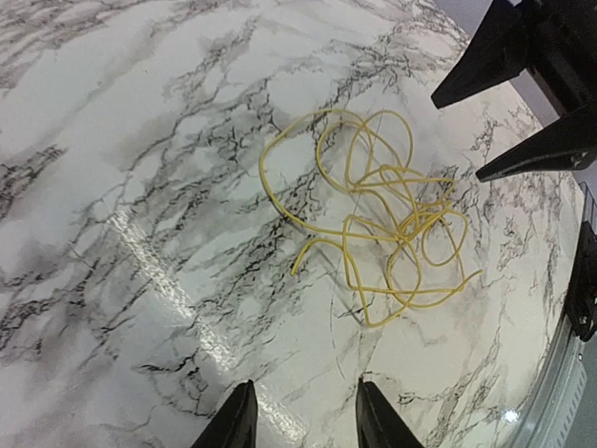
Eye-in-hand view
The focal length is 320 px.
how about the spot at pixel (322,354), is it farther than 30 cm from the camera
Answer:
no
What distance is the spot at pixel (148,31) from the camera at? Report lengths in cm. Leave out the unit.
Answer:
20.4
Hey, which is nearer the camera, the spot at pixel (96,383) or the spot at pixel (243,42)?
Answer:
spot at pixel (96,383)
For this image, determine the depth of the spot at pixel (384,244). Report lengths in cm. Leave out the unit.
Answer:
21.0
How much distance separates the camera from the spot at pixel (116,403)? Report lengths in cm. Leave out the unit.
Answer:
12.5
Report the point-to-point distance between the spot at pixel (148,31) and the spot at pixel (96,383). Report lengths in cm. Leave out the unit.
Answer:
24.3
